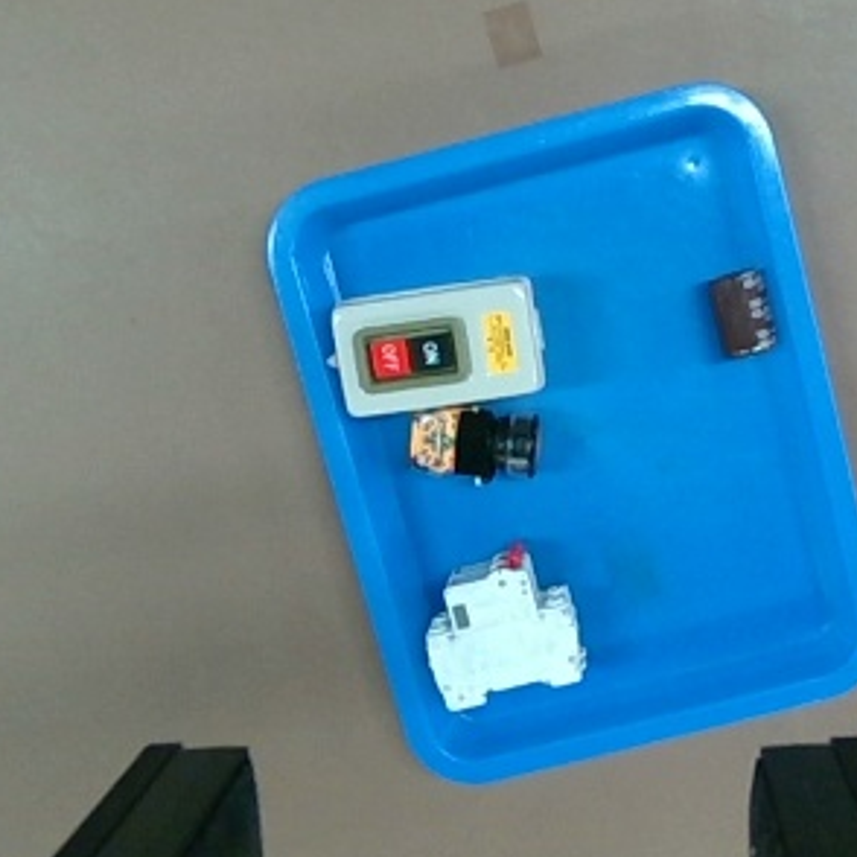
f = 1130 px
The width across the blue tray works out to 26.3 centimeters.
